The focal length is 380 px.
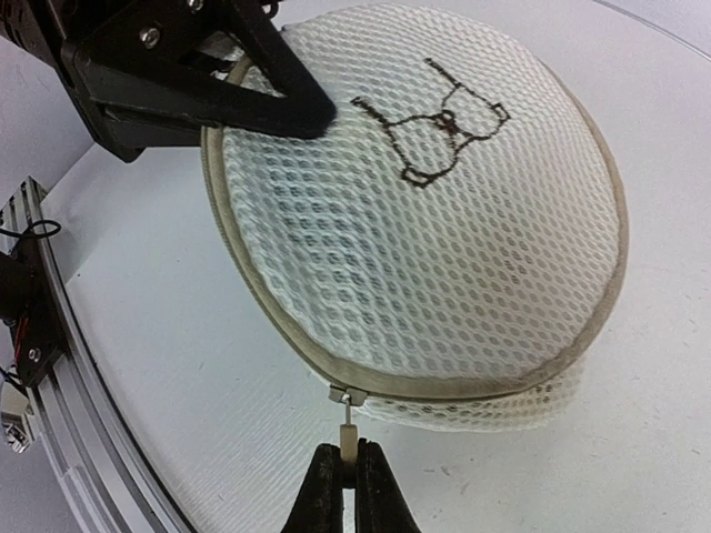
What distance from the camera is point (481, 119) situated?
12.3 centimetres

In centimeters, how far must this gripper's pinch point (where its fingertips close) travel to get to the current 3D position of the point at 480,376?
4.2

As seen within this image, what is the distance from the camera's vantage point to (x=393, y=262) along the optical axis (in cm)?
10.5

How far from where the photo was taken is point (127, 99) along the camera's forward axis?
0.094 metres

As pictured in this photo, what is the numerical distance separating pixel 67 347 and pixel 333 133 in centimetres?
31.8

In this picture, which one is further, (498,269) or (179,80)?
(498,269)

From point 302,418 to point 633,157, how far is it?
32.2 cm

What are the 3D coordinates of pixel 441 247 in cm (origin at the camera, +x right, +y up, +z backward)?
(2.7, 0.6, -10.9)

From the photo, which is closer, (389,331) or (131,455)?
(389,331)

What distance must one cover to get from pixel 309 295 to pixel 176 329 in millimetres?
213

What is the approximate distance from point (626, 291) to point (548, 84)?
0.153 metres

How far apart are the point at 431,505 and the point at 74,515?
272mm

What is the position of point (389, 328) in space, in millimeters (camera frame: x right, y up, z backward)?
(11, -16, -99)

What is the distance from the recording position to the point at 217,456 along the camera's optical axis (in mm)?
220

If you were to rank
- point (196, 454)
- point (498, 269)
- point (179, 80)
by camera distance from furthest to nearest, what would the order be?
point (196, 454) → point (498, 269) → point (179, 80)

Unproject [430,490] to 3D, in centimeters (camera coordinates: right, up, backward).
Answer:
(4.7, -12.6, -18.8)

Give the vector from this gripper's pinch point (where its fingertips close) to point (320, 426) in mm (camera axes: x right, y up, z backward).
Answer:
(-17, -45, -123)

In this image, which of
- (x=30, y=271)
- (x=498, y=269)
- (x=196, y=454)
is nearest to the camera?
(x=498, y=269)

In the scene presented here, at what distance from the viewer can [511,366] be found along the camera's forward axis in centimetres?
10.3

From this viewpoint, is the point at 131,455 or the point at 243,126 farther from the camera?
the point at 131,455

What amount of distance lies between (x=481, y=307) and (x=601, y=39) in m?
0.422

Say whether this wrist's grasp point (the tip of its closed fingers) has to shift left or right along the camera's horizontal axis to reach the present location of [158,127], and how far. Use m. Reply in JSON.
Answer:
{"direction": "left", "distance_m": 0.066}

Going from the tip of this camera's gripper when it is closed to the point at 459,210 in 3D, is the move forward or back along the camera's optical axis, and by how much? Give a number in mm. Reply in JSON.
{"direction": "forward", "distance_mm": 19}

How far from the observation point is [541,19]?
34.4 cm

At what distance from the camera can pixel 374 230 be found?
0.347 ft

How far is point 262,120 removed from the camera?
0.101m

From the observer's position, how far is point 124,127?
0.384ft
